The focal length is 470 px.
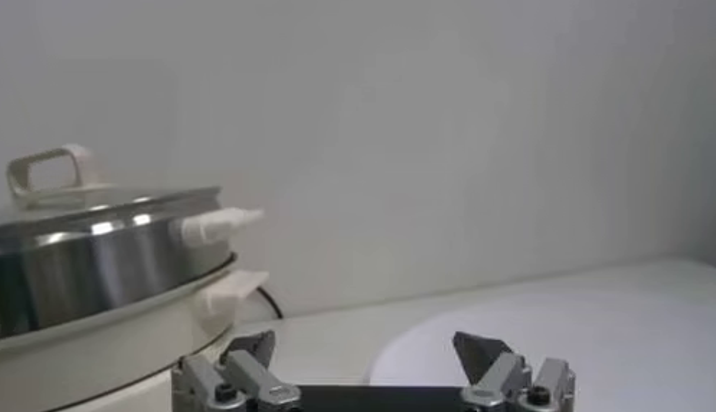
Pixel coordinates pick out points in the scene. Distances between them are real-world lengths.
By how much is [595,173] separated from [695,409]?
0.406m

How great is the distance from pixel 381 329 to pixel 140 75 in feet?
1.512

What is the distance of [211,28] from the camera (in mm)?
627

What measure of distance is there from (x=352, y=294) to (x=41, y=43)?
538 mm

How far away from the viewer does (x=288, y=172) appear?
2.178 ft

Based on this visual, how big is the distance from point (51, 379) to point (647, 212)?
2.431 feet

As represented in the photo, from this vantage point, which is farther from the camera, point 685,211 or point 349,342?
point 685,211

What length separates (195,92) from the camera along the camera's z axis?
2.107 ft

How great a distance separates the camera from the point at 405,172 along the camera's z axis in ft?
2.186

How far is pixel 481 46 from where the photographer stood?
2.080ft

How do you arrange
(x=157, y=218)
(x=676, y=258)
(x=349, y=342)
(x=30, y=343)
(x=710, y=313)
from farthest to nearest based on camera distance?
(x=676, y=258)
(x=349, y=342)
(x=710, y=313)
(x=157, y=218)
(x=30, y=343)

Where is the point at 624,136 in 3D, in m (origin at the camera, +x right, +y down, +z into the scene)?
(0.368, -0.096, 0.665)

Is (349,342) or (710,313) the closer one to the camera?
(710,313)

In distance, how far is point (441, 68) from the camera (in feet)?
2.093

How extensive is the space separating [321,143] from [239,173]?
4.84 inches

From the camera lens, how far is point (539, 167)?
670 mm

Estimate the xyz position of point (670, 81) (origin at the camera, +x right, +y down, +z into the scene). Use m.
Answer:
(0.420, -0.167, 0.653)

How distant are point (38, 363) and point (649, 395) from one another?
17.50 inches

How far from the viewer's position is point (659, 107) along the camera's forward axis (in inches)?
25.96

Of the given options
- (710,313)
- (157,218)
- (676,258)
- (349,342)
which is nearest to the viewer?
(157,218)

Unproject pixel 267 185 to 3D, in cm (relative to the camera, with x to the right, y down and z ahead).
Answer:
(-12.9, -2.9, 66.5)

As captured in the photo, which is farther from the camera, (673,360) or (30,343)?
(673,360)

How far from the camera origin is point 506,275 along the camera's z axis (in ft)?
2.296
